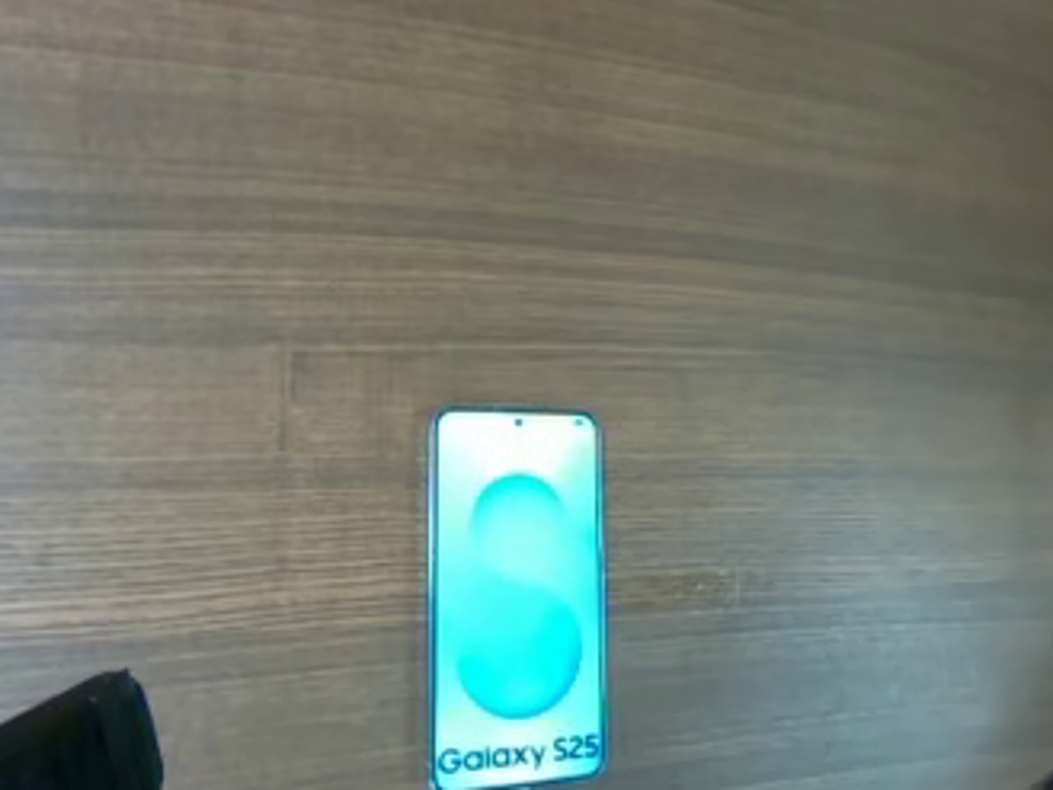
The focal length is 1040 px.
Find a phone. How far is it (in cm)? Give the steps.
Position in the image: (520, 580)
Edges: (512, 409), (520, 783)
Size in the image = √((520 − 512)² + (783 − 409)²) = 374 px
Physical size ≈ 14.4 cm
Distance = focal length × physical size / size in the image = 1040 × 14.4 / 374 = 40.0 cm
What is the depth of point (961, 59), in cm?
58.0
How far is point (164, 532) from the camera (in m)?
0.360
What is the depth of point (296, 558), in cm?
37.8
